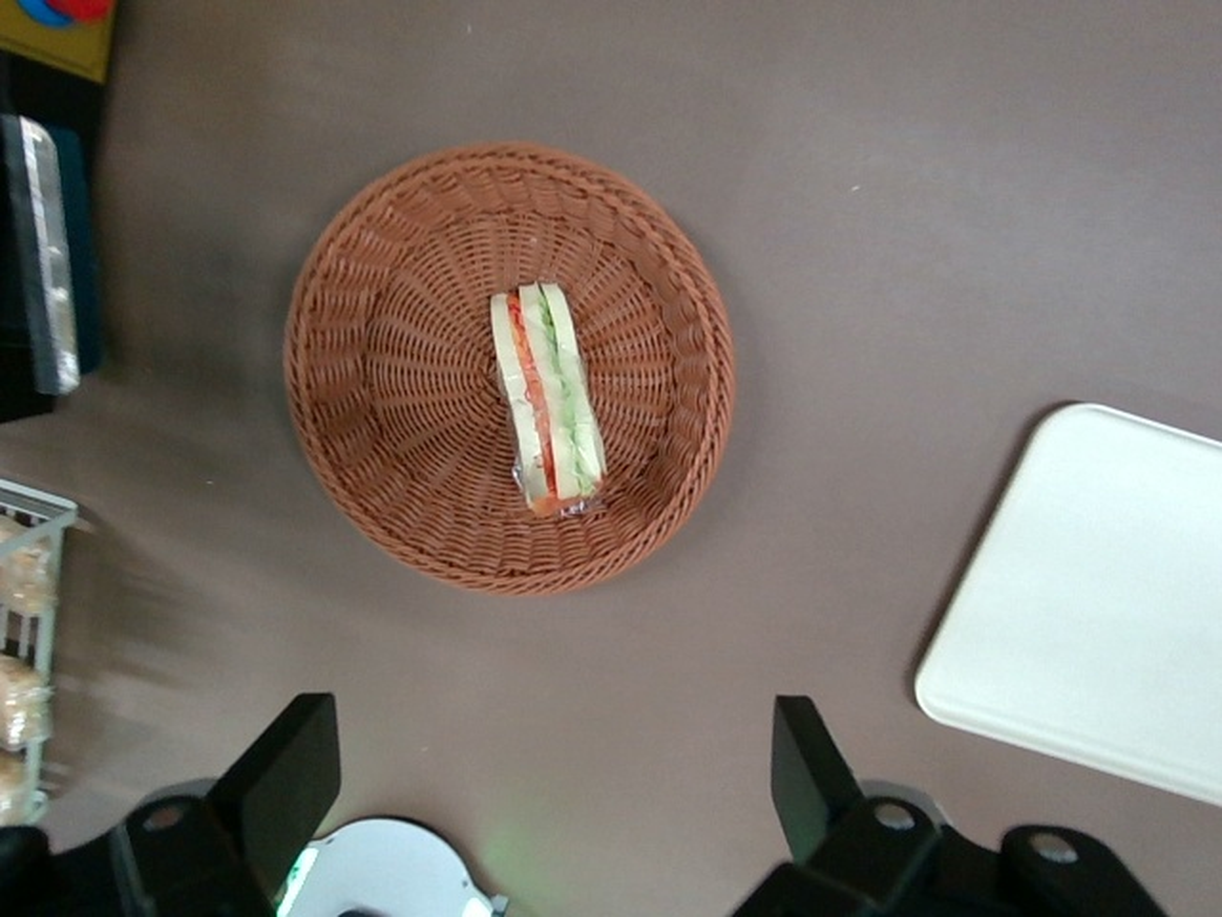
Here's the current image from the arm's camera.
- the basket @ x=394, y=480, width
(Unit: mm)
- 292 millimetres wide.
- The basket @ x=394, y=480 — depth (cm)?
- Depth: 53.3 centimetres.
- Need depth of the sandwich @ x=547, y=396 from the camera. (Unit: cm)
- That's 43.8 centimetres.
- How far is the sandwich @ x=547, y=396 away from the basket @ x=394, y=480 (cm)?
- About 16.1 centimetres apart.
